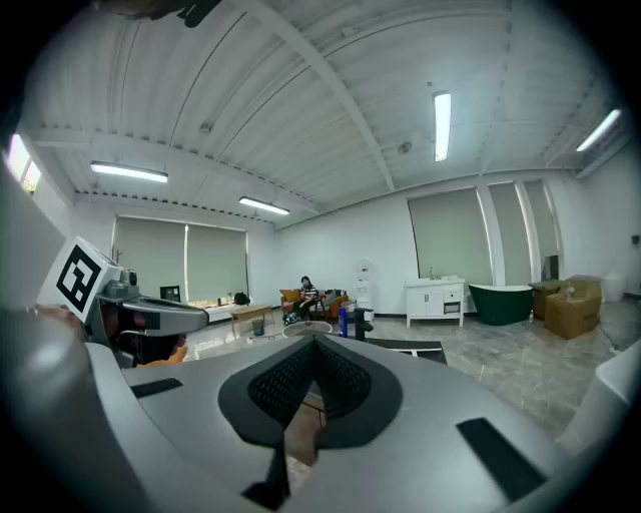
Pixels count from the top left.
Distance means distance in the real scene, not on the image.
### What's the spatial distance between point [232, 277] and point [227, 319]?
Approx. 111cm

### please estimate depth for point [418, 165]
Approx. 214cm

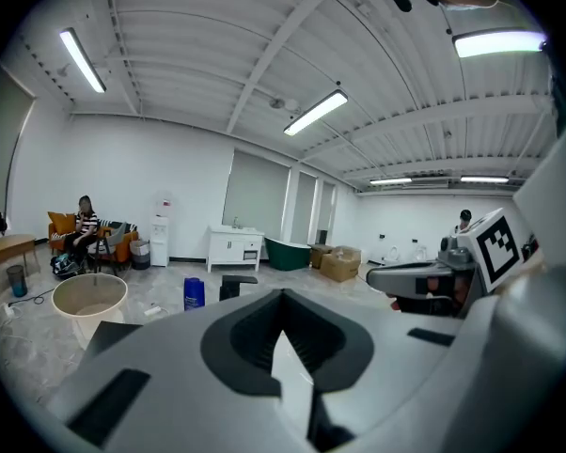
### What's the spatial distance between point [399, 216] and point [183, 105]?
Approx. 615cm

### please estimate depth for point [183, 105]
Approx. 166cm

